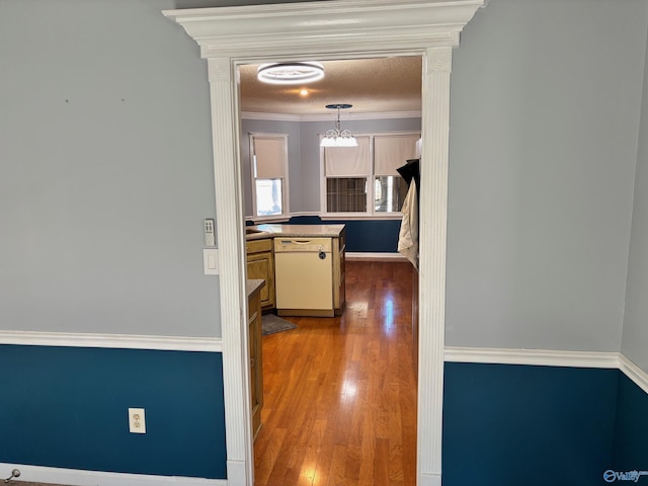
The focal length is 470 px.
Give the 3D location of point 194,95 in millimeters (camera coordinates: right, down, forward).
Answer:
(-540, -616, 1975)

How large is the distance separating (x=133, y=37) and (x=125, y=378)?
152 cm

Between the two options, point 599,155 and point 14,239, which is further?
point 14,239

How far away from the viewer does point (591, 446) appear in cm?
196

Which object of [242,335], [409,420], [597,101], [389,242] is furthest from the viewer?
[389,242]

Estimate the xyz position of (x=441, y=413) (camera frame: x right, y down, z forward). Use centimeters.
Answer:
(51, 73, 202)

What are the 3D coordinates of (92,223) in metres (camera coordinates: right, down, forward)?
(-1.05, -0.09, 2.14)

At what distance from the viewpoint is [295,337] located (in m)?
4.39

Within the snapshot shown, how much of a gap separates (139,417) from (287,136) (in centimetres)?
636

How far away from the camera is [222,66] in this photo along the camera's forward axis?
6.30ft

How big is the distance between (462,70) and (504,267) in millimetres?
797

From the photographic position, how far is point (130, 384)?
2.23 m

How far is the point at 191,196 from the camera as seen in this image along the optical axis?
2043 millimetres

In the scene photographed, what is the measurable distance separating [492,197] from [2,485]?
8.78 feet

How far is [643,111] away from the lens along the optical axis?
1716mm

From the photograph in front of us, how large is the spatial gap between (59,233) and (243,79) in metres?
3.30

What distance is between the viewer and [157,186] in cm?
206

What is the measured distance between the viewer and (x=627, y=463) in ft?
5.92

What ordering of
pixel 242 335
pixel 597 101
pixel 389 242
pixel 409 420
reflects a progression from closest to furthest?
pixel 597 101
pixel 242 335
pixel 409 420
pixel 389 242

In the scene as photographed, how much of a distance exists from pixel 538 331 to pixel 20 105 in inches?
95.7

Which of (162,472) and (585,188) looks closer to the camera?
(585,188)

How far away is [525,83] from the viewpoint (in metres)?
1.79

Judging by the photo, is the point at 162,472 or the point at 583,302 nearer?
the point at 583,302
